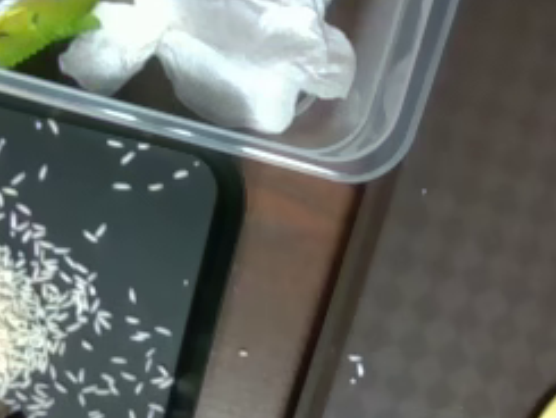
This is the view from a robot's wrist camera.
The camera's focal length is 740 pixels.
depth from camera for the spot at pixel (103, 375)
30.7 centimetres
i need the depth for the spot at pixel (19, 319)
30.1 centimetres
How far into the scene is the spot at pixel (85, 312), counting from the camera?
30.5 centimetres
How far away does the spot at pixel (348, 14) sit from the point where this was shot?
30.3 centimetres
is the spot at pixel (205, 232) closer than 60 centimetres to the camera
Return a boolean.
true
